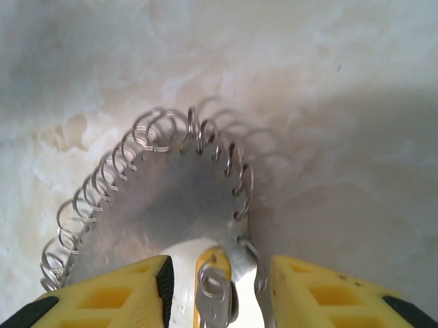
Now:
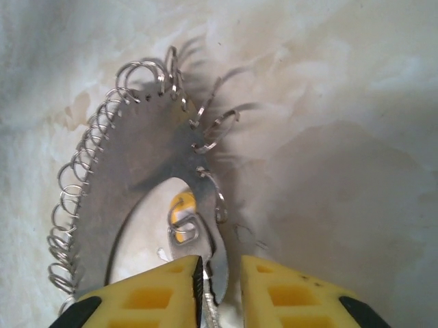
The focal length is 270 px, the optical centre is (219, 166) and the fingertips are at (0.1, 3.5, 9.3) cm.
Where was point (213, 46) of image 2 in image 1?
[229, 96]
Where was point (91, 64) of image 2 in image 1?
[90, 89]
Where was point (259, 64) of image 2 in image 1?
[274, 122]
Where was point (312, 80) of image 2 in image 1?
[322, 144]
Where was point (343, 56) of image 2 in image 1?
[351, 128]
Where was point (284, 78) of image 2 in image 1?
[296, 139]
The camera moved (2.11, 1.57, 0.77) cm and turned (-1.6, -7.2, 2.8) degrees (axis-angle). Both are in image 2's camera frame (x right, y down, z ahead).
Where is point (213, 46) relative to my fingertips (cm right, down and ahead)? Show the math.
Same point in image 1: (229, 96)
Lens distortion: small
Without the rotation = (229, 96) rotated by (1.6, 7.2, -2.8) degrees = (260, 86)
Parallax in x = 260 - 213 = 47 px
Pixels from centre = 260 - 219 = 41 px
Depth = (focal length * move right - pixels from centre * move ahead) / parallax = (270 * 2.11 - 41 * 0.77) / 47 = (569.7 - 31.57) / 47 = 538.13 / 47 = 11.4 cm
Right of the camera = (x - centre x) * depth / focal length = (213 - 219) * 11.4 / 270 = -0.3 cm
Down from the camera = (y - centre y) * depth / focal length = (46 - 166) * 11.4 / 270 = -5.1 cm
From the fingertips = (right, down, depth) - fingertips = (-0.3, -5.1, 11.4) - (0.1, 3.5, 9.3) = (-0.4, -8.6, 2.1) cm
Would closing now pinch that exact spot? no
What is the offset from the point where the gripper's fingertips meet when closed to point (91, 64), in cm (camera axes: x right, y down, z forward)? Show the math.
Same point in image 1: (90, 89)
Lens distortion: small
Without the rotation = (90, 89) rotated by (1.6, 7.2, -2.8) degrees = (125, 90)
Parallax in x = 125 - 91 = 34 px
Pixels from centre = 125 - 219 = -94 px
Depth = (focal length * move right - pixels from centre * move ahead) / parallax = (270 * 2.11 - (-94) * 0.77) / 34 = (569.7 - (-72.38)) / 34 = 642.08 / 34 = 18.9 cm
Right of the camera ≈ -9.0 cm
Down from the camera ≈ -7.3 cm
From the fingertips = (right, down, depth) - fingertips = (-9.0, -7.3, 18.9) - (0.1, 3.5, 9.3) = (-9.1, -10.8, 9.6) cm
Would closing now pinch that exact spot? no
